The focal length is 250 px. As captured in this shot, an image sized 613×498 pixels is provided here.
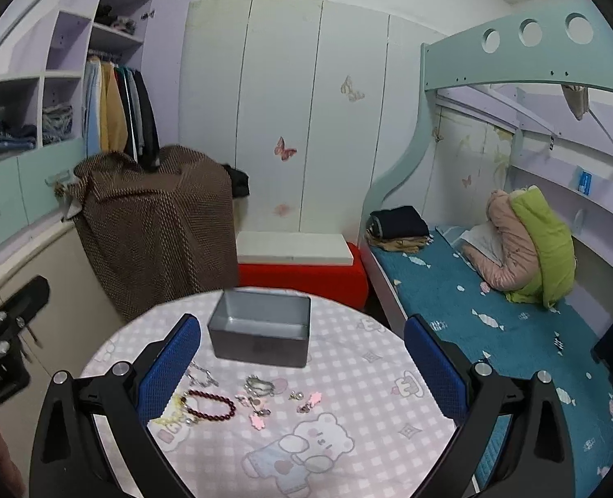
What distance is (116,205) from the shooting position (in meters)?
0.638

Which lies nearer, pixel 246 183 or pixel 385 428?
pixel 385 428

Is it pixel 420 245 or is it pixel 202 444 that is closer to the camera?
pixel 202 444

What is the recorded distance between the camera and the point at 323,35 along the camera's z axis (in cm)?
100.6

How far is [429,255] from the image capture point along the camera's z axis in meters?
1.285

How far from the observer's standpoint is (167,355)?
76 mm

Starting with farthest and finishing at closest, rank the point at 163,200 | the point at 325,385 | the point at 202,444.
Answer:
1. the point at 163,200
2. the point at 325,385
3. the point at 202,444

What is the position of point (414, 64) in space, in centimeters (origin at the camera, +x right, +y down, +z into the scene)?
(63.7, -107.0, 107.8)

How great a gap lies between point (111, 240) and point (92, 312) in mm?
322

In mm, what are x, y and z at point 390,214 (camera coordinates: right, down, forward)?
(461, -188, 1335)

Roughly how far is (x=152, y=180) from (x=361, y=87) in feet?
3.746

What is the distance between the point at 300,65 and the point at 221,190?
81.7 centimetres

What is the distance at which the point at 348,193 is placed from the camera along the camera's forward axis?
1445 millimetres

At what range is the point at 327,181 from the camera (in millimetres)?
1405

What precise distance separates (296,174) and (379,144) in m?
0.504

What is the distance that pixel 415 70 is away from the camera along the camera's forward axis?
3.608ft

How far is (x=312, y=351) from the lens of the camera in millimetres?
379

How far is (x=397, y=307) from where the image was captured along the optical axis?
0.969 metres

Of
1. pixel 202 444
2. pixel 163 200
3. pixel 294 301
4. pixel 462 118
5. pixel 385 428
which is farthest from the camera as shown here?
pixel 462 118

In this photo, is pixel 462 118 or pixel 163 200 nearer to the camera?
pixel 163 200

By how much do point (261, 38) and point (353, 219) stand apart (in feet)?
3.978

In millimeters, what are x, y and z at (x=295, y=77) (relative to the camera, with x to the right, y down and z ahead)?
(-54, -908, 1123)

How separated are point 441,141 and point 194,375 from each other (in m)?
1.643
